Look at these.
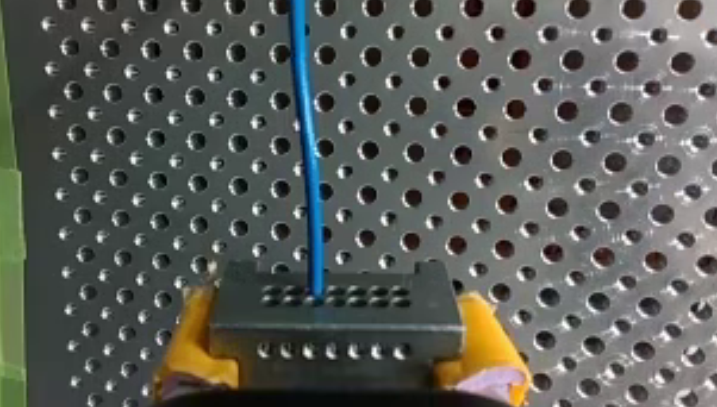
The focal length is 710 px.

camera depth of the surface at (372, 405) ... 0.08 meters.
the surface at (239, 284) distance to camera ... 0.12 meters.
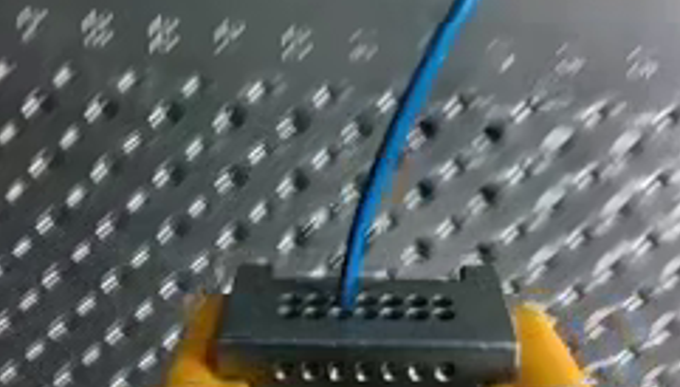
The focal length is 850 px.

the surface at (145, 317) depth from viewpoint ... 0.29 meters.
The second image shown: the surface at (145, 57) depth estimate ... 0.26 meters.
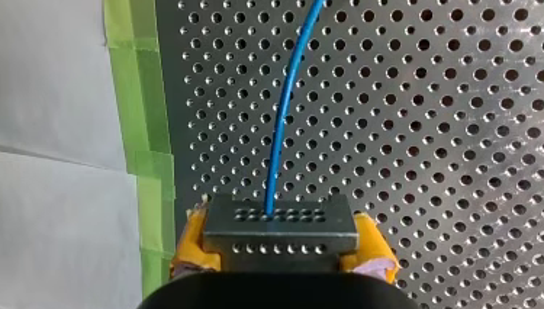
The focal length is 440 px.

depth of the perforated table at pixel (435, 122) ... 0.33 meters.
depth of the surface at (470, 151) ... 0.33 meters.
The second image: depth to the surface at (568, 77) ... 0.24 meters.
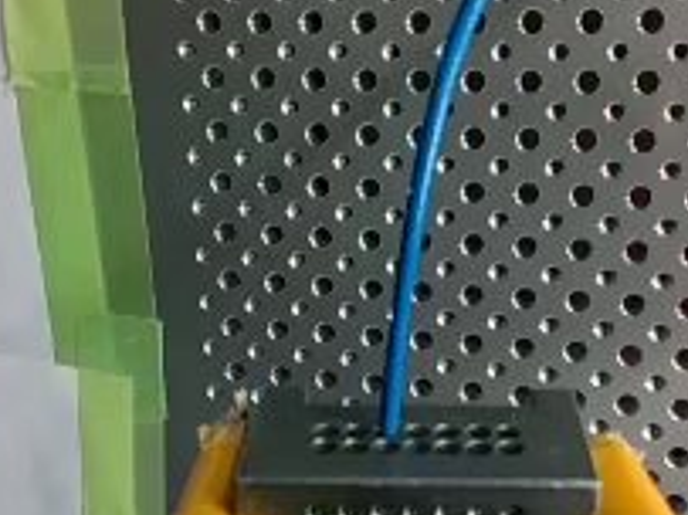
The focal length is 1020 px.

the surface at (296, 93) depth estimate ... 0.39 meters.
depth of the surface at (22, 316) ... 0.45 meters.
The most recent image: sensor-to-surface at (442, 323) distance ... 0.39 meters.
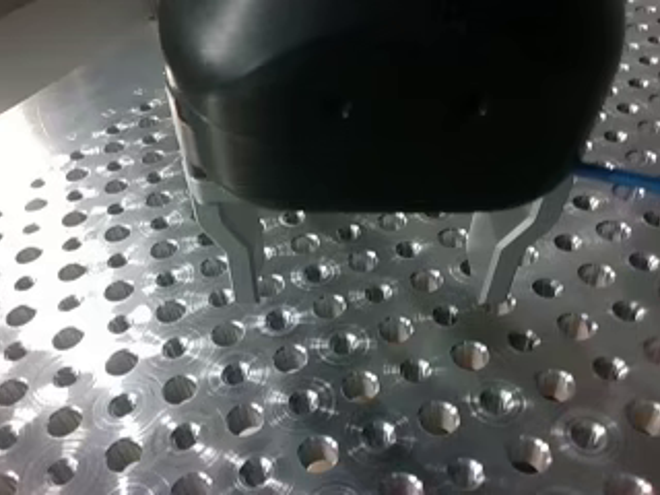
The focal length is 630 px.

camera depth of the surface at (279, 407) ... 0.15 meters.
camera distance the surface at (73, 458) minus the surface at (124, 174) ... -0.09 meters.
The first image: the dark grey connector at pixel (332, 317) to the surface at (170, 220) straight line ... 0.24 meters.
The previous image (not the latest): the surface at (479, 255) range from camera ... 0.38 meters.
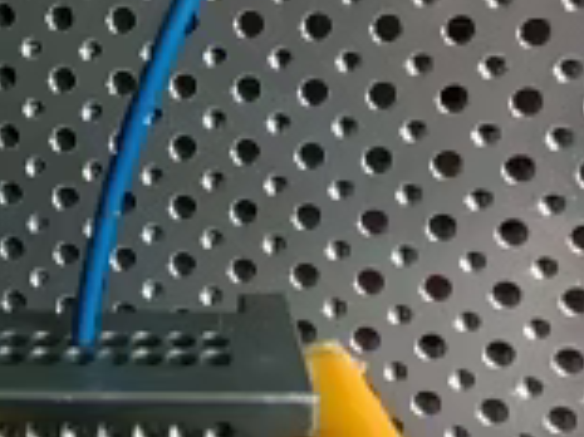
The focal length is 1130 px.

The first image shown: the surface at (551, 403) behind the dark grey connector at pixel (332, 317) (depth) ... 0.21 meters.
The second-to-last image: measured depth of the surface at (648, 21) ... 0.28 meters.
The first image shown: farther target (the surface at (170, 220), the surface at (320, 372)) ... The surface at (170, 220).
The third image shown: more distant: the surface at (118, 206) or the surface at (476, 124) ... The surface at (118, 206).
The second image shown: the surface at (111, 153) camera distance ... 0.27 meters.
